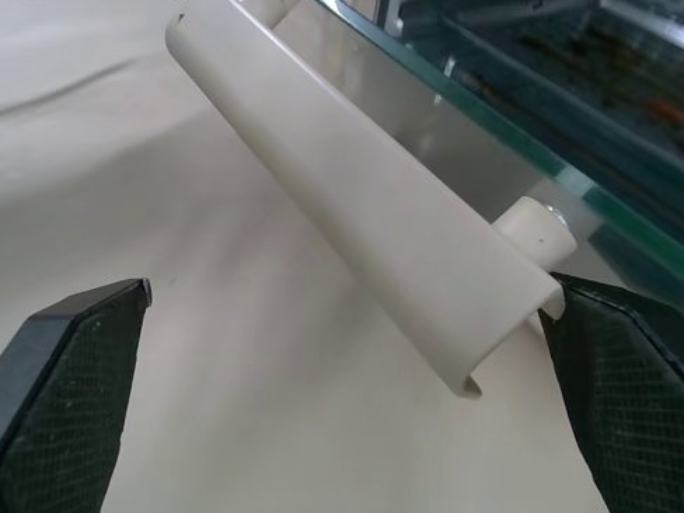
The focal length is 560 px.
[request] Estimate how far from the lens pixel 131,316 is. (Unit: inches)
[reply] It's 4 inches away.
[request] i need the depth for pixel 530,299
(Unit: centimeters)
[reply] It's about 9 centimeters away.
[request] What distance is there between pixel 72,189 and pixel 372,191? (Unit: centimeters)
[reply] approx 21 centimeters
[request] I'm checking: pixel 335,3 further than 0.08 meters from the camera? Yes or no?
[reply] Yes
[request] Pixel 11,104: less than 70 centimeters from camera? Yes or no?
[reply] Yes
